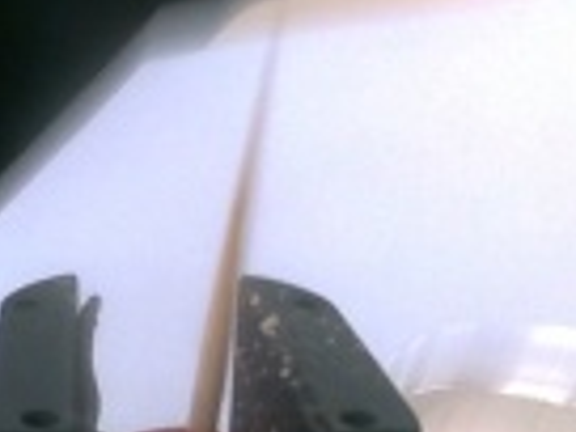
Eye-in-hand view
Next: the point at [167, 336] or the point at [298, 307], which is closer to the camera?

The point at [298, 307].

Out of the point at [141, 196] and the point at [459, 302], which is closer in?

The point at [459, 302].

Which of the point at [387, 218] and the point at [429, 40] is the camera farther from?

The point at [429, 40].

